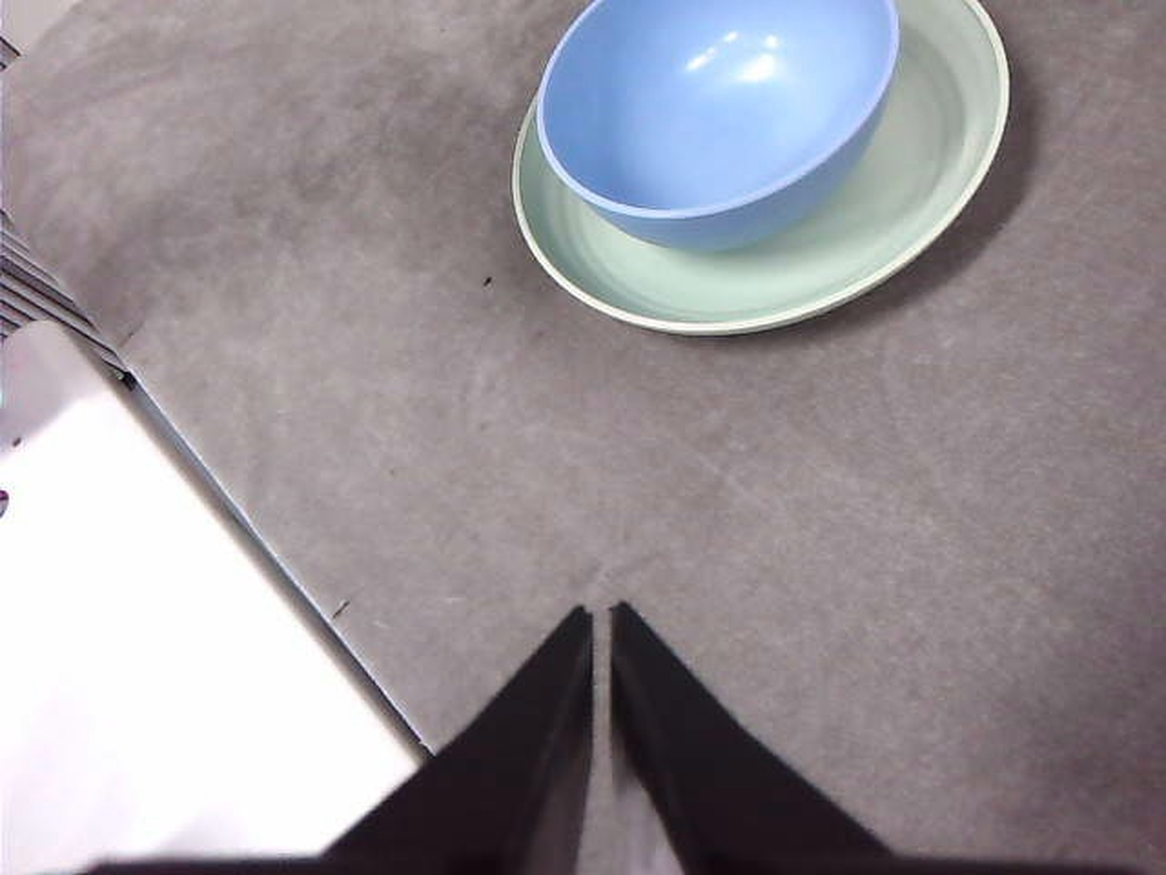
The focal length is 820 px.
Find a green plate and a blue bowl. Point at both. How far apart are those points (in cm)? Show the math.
Green plate: at (924, 164), depth ≈ 31.8 cm
Blue bowl: at (702, 119), depth ≈ 36.9 cm
Offset across the image ≈ 8.7 cm
Depth offset = 36.9 - 31.8 = 5.1 cm
Straight-line distance = √(offset across the image² + depth offset²) = √(8.7² + 5.1²) = 10.1 cm
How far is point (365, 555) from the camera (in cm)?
34.0
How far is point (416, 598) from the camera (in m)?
0.324
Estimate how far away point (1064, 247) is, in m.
0.298
